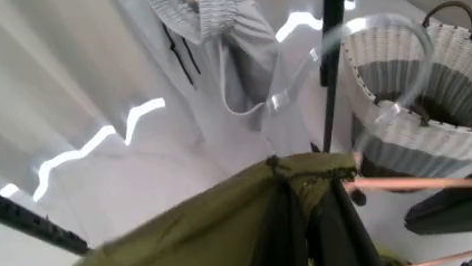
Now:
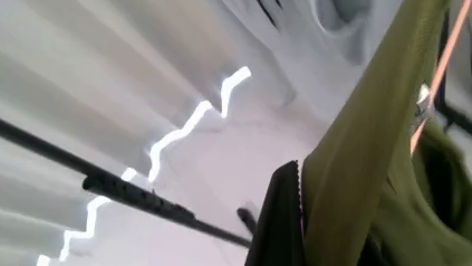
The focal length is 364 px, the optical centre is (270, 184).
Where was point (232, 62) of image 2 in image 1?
[143, 92]
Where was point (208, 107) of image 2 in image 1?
[110, 132]
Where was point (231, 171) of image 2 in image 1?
[128, 199]
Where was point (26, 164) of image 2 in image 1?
out of view
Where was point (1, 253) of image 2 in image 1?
out of view
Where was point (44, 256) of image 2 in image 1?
out of view
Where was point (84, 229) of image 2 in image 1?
out of view
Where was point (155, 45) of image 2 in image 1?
[64, 64]
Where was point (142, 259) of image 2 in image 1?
out of view
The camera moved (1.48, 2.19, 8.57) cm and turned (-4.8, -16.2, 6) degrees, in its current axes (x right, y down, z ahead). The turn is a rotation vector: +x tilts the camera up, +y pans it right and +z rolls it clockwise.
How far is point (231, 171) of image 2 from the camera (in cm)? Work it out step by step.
Same point in image 1: (128, 199)
Lens distortion: small
With the camera's turn undone = (128, 199) rotated by (4.8, 16.2, -6) degrees = (238, 177)
Parallax in x = 238 - 231 = 7 px, too small to triangulate
Depth ≈ 139.8 cm
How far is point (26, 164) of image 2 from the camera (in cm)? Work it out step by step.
Same point in image 1: out of view, so can't triangulate
Depth ≈ 122.9 cm
